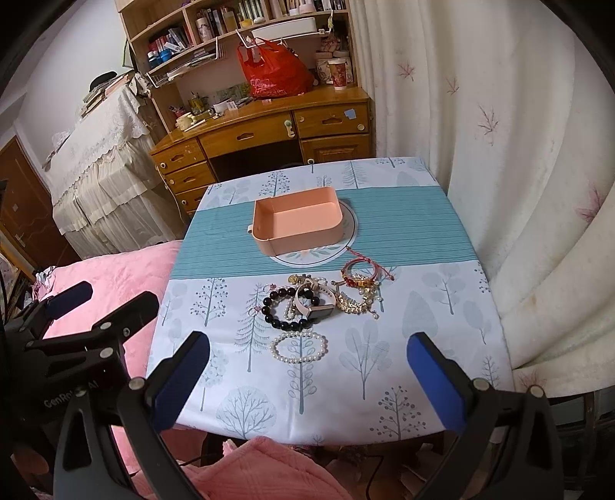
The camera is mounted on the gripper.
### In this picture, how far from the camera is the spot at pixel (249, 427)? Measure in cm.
28.6 cm

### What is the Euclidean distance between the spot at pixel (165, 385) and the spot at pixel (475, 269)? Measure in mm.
475 mm

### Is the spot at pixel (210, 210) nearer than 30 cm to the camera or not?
no

